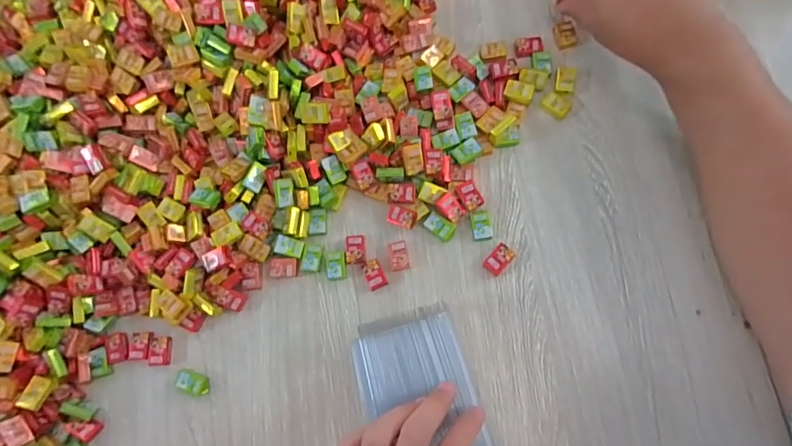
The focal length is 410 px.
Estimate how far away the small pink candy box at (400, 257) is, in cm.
37.8
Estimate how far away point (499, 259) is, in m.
0.361
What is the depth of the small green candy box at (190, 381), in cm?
37.1
